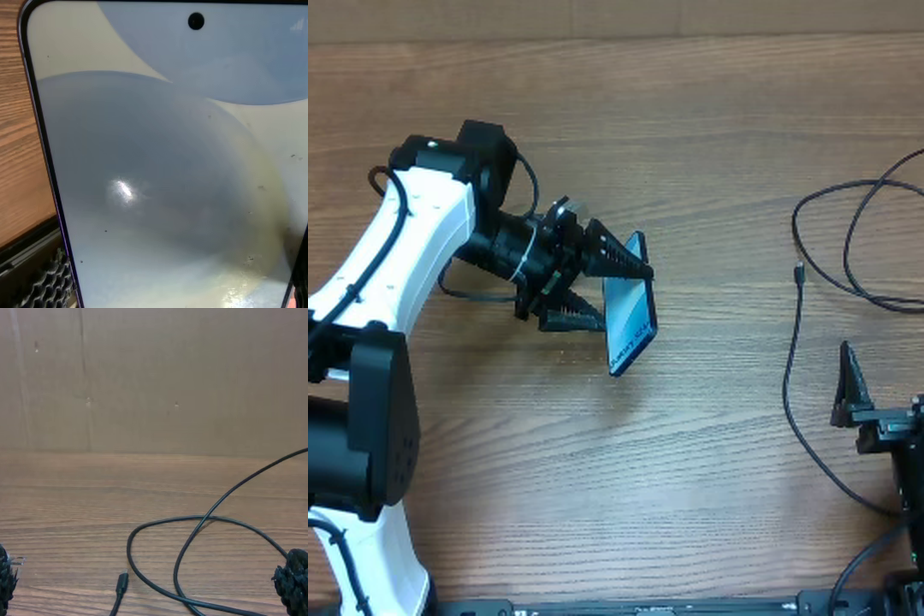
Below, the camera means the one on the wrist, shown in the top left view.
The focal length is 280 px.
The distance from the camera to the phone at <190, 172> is 8.0 cm.
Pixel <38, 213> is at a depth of 35.7 cm.
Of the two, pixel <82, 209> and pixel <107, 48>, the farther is pixel <82, 209>.
